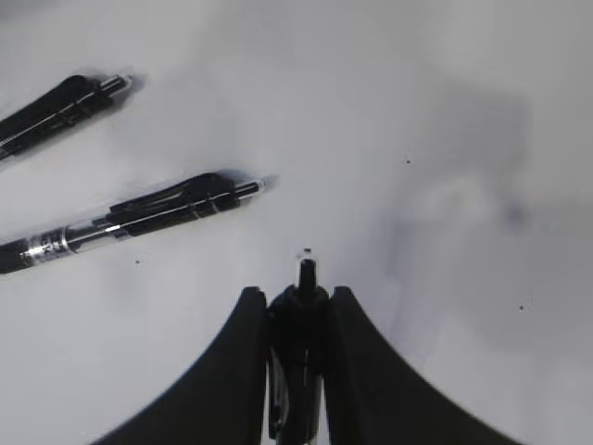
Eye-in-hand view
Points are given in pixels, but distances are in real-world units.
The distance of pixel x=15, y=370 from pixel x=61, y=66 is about 12.7 centimeters.
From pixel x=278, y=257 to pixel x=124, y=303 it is 6.6 centimeters.
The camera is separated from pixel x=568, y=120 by 16.3 centimeters.
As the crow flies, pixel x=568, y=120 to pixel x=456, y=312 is 8.1 centimeters.
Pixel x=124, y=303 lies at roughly 18.5 centimeters from the camera.
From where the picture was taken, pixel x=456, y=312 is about 17.5 centimeters away.
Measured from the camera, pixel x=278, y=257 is 17.7 centimeters away.
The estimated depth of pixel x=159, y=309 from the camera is 18.4 centimeters.
